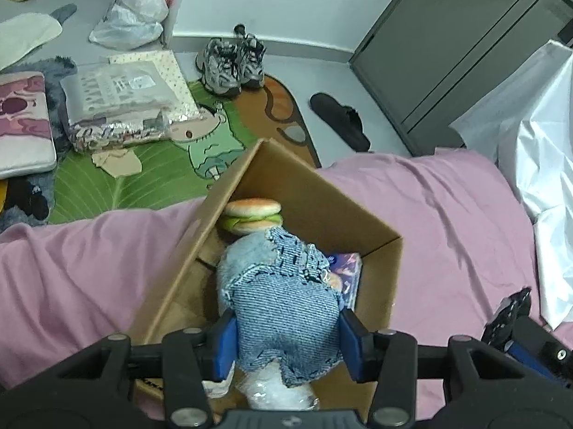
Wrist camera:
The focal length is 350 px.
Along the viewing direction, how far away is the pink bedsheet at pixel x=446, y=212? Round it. Roughly 0.45m from the viewpoint.
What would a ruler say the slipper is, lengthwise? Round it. It's 0.27m long.
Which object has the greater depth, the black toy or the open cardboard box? The open cardboard box is deeper.
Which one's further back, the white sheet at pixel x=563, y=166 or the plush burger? The white sheet lies farther out.
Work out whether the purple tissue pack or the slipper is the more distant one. The farther one is the slipper.
